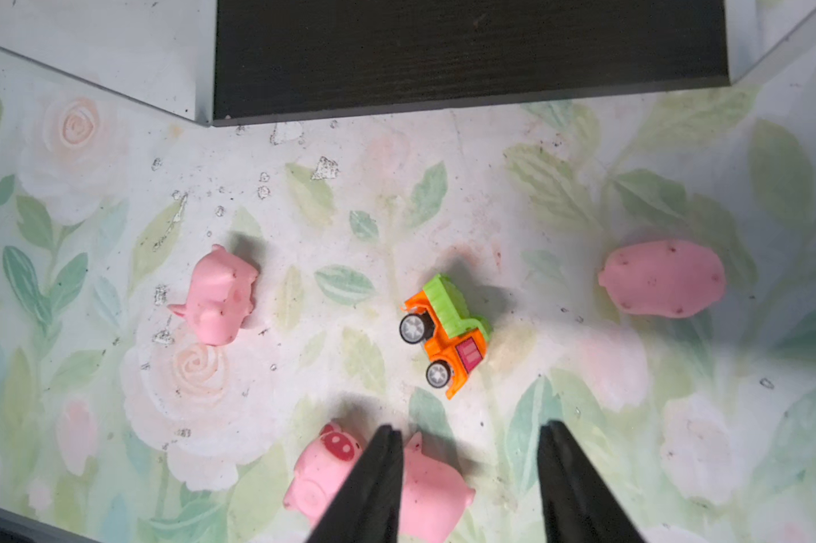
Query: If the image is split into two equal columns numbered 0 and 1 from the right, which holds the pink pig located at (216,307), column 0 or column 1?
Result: column 1
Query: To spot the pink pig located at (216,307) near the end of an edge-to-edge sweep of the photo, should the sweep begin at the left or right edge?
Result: right
